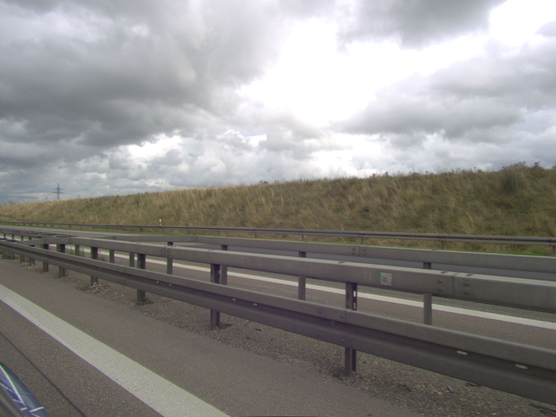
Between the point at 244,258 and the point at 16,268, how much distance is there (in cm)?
693

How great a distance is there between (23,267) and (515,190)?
27630mm

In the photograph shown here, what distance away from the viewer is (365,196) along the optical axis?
30.8 m

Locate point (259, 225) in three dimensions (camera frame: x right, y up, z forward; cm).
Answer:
(-185, -161, 3398)

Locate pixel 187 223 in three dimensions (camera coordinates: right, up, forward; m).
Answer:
(-10.86, -1.77, 41.84)

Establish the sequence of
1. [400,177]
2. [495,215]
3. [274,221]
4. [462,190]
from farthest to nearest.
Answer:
[274,221] → [400,177] → [462,190] → [495,215]

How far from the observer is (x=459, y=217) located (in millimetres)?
23757

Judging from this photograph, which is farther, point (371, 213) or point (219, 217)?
point (219, 217)

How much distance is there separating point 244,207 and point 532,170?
26.7 metres

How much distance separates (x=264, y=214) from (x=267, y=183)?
909 cm

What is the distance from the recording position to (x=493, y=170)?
25953 mm

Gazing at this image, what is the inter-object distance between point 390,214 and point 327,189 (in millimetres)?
9271

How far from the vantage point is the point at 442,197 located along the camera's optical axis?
86.7ft

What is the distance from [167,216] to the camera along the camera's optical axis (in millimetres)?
46777

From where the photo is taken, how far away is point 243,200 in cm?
4157

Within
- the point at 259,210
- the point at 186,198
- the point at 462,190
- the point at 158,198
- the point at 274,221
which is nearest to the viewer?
the point at 462,190

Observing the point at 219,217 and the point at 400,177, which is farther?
the point at 219,217

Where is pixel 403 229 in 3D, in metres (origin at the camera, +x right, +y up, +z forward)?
(8.97, -1.44, 24.71)

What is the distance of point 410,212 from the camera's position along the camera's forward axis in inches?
1031

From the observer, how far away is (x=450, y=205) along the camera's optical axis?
25.1m

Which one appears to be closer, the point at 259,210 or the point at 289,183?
the point at 259,210

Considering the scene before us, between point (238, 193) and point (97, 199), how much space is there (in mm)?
46811

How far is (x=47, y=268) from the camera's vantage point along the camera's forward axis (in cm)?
1045
